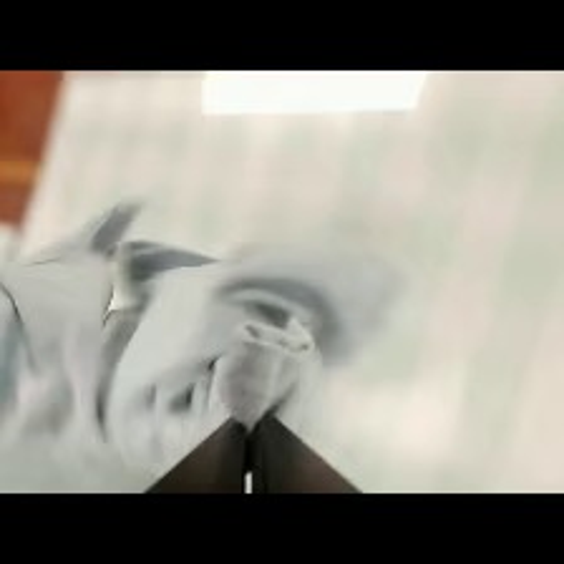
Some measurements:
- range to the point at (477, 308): 0.414m
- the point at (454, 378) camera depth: 0.419m
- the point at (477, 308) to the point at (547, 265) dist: 0.053m
